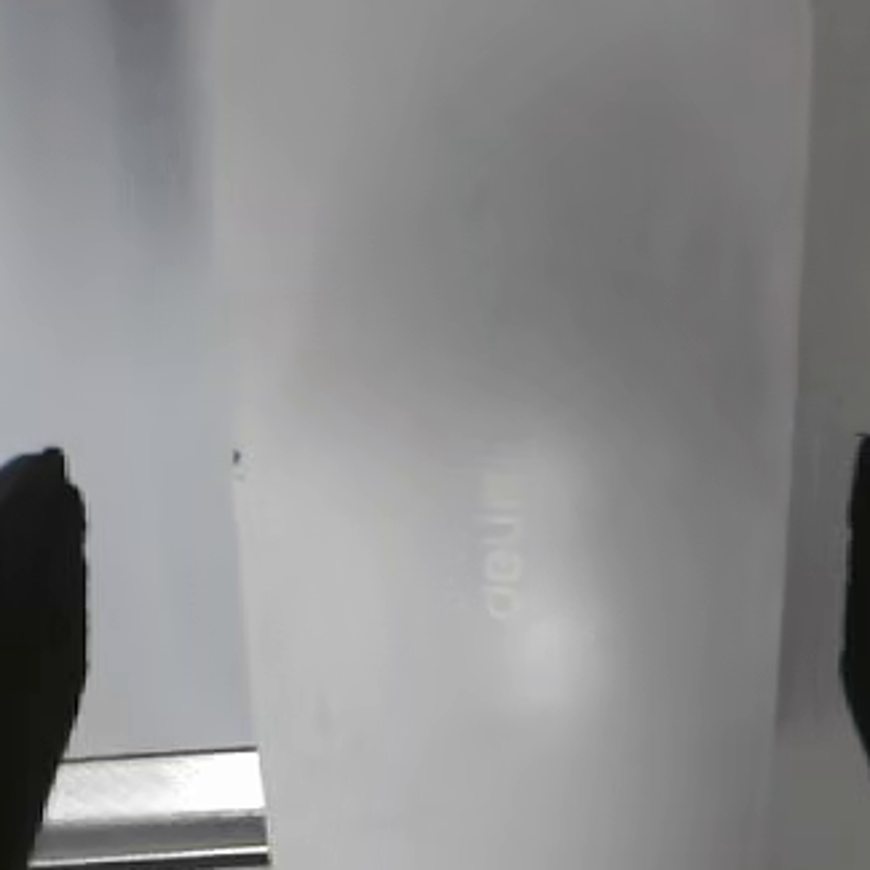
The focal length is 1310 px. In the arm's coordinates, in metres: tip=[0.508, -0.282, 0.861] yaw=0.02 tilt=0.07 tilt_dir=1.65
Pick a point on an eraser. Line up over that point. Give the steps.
Eraser: pixel (512, 392)
Where the gripper would land: (461, 415)
Error right in the image ≈ 0.006 m
Error up in the image ≈ 0.002 m
Image right, in the arm's axes = (cos(yaw), sin(yaw)) = (cos(0.02), sin(0.02)) = (1.000, 0.020)
Image up, in the arm's axes = (-sin(yaw), cos(yaw)) = (-0.020, 1.000)
Move = error right × image right + error up × image up = 0.006 × (1.000, 0.020) + 0.002 × (-0.020, 1.000) = (0.006, 0.002) m
Goal = tip + move = (0.508, -0.282) + (0.006, 0.002) = (0.514, -0.280) m
Length of the move = √(0.006² + 0.002²) = 0.006 m
Lined up already (within 0.02 m)? 0.006 < 0.02, so yes
